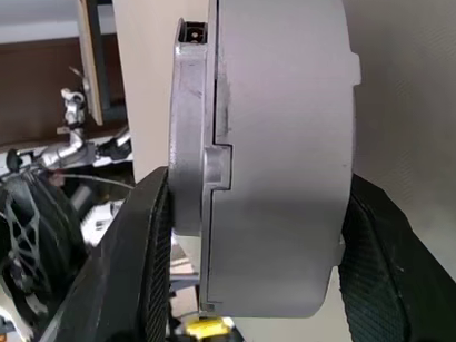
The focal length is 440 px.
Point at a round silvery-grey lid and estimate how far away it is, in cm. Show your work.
Location: (189, 148)
Opposite edges: (171, 130), (353, 141)
Size in pixels = √((353 − 171)² + (141 − 130)²) = 182 px
Actual size ≈ 3.5 cm
Depth = focal length × actual size ÷ size in pixels = 440 × 3.5 ÷ 182 = 8.5 cm
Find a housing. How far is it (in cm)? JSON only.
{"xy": [283, 126], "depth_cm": 7.3}
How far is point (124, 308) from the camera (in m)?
0.062
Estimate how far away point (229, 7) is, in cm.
8.3
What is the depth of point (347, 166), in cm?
7.3
